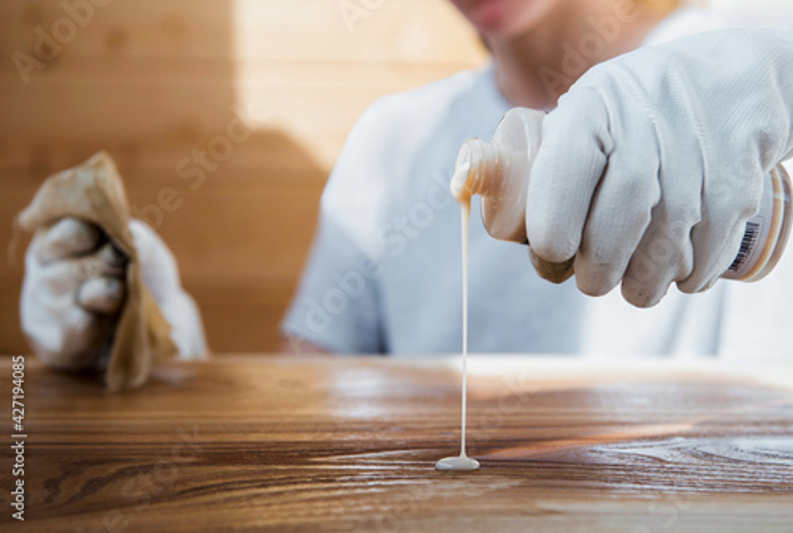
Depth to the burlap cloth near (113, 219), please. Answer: 0.706 meters
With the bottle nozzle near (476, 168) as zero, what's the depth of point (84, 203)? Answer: 0.166 meters
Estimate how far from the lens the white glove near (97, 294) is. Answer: 0.715 meters
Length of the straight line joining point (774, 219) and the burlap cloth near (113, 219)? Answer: 0.383 meters
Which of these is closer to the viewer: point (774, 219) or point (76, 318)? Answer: point (774, 219)
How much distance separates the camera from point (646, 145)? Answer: 0.537 meters
